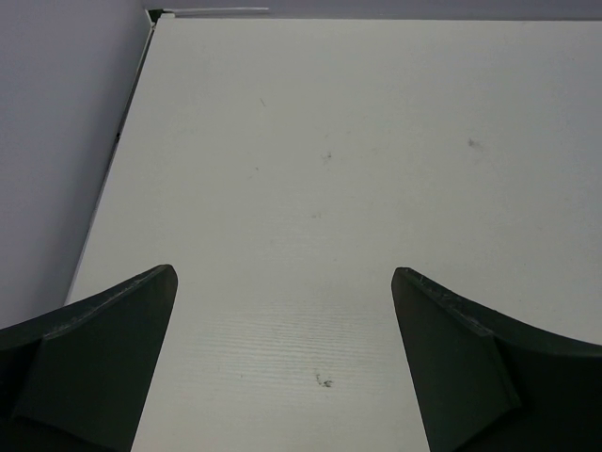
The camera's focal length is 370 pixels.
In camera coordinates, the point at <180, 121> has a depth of 51.5 centimeters.
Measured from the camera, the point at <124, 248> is 43.1 centimeters away.
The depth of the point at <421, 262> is 41.1 centimeters.
